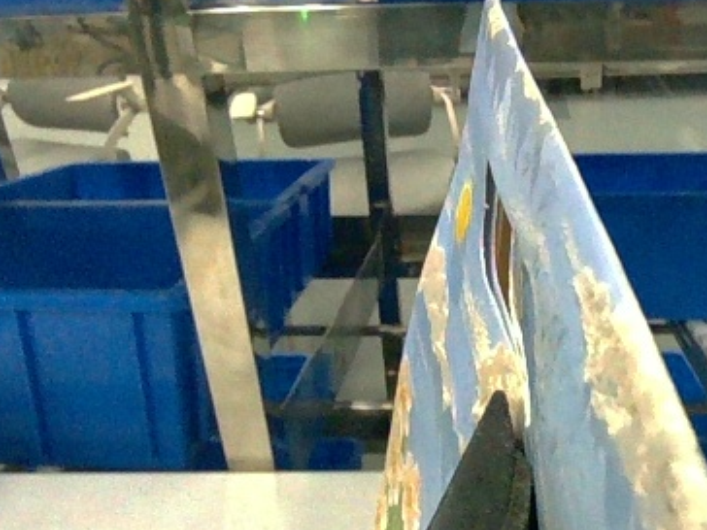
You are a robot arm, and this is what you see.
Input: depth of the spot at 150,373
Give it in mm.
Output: The depth is 682 millimeters.
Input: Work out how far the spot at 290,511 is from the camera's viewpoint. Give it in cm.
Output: I'd estimate 58.2 centimeters.
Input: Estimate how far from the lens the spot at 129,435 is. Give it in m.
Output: It's roughly 0.709 meters from the lens.
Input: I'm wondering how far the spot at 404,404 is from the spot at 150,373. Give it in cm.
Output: Around 51.2 centimeters.
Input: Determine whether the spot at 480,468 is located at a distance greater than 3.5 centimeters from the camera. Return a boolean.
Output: true
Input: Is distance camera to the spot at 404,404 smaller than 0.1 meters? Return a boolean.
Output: false
